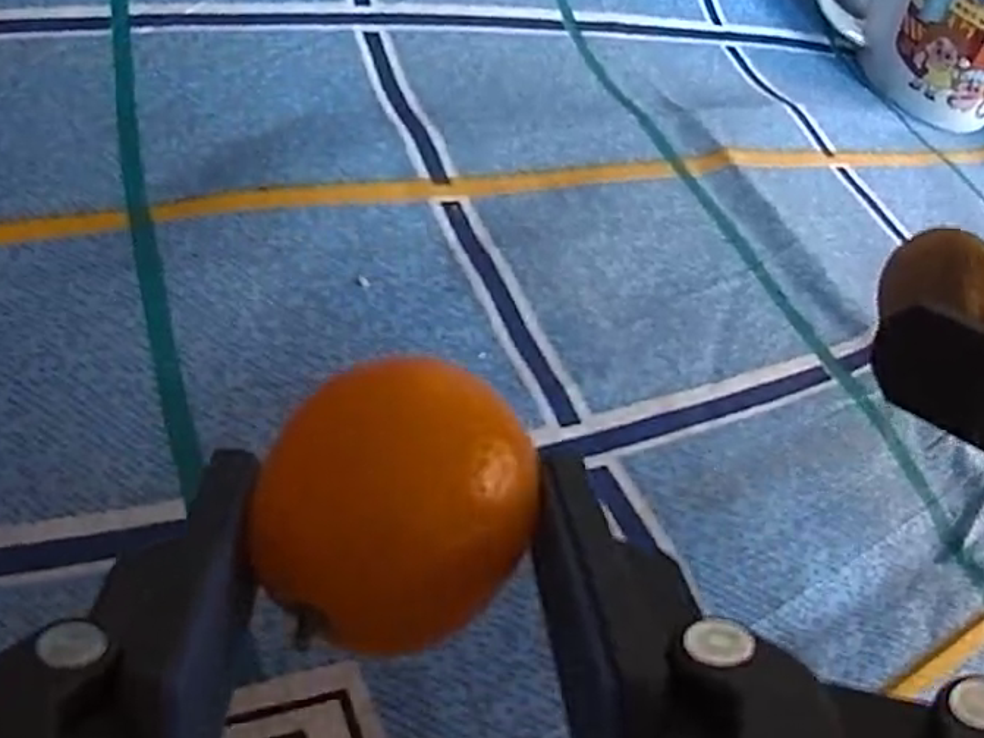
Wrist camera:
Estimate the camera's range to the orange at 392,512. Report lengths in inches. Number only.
3.9

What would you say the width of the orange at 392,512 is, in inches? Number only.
1.3

